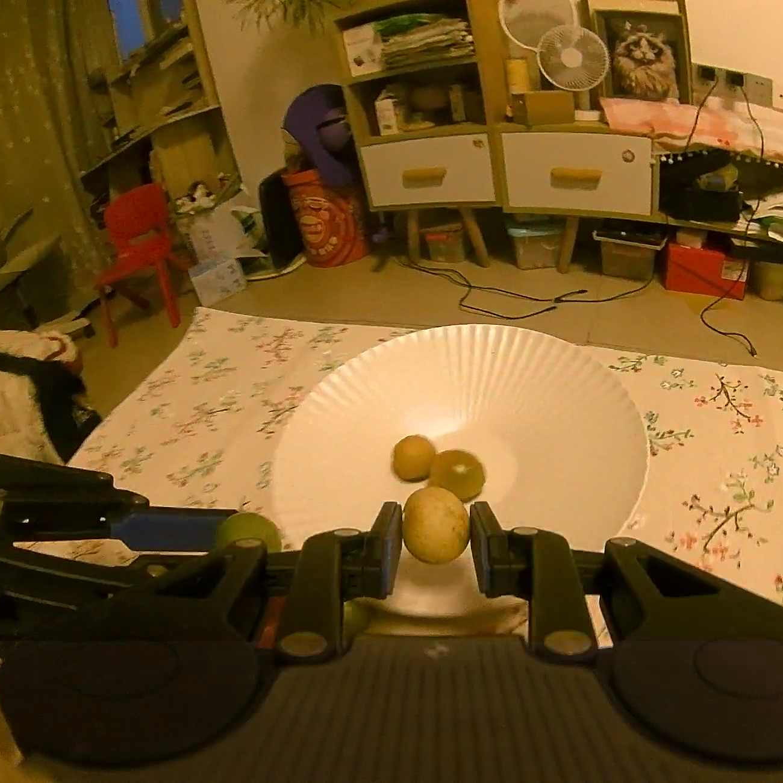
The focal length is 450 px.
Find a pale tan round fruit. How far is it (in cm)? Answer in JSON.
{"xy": [436, 517], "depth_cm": 14.2}
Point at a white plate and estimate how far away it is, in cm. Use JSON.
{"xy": [553, 427], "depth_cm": 26.8}
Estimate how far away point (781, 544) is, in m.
0.187
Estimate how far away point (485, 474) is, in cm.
24.6
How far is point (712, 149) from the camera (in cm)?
72.7
